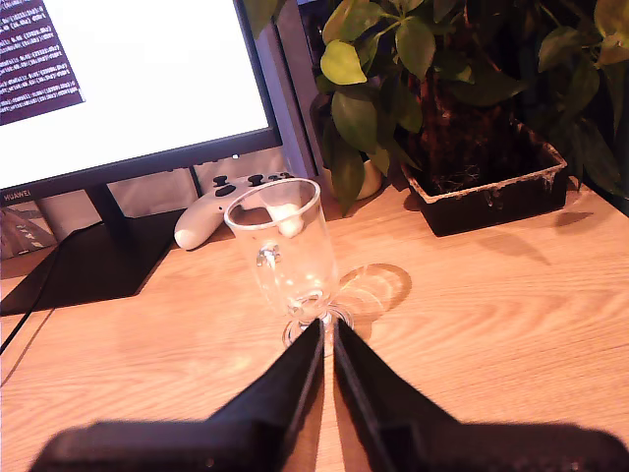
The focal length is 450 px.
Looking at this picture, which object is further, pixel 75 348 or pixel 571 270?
pixel 75 348

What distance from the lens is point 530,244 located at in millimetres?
361

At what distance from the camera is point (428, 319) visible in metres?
0.318

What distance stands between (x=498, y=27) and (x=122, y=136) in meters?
0.335

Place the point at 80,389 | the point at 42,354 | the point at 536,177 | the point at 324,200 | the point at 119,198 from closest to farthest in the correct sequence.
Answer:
the point at 80,389
the point at 536,177
the point at 42,354
the point at 324,200
the point at 119,198

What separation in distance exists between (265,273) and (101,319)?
24.5 cm

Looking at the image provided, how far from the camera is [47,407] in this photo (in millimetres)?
344

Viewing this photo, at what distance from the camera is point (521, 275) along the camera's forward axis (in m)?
0.333

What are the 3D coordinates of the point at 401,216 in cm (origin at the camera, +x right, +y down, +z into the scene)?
(8.2, -1.9, 45.1)

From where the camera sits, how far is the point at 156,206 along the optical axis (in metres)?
0.639

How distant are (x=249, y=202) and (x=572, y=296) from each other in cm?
22.5

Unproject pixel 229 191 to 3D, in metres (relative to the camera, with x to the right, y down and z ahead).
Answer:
(-0.102, -0.051, 0.504)

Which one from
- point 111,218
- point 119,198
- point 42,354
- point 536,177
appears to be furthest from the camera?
point 119,198

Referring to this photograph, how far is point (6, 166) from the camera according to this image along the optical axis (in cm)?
43.9

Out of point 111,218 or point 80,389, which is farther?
point 111,218

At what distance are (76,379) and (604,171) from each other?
1.601ft

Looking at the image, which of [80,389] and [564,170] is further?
[564,170]

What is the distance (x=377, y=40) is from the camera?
345mm

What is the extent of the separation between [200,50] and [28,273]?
1.327 ft

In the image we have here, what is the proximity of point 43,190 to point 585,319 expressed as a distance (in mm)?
478

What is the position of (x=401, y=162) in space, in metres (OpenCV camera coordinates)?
(0.081, -0.073, 0.445)

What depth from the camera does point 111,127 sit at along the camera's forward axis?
400 mm

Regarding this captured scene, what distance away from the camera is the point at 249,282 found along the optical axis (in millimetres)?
420
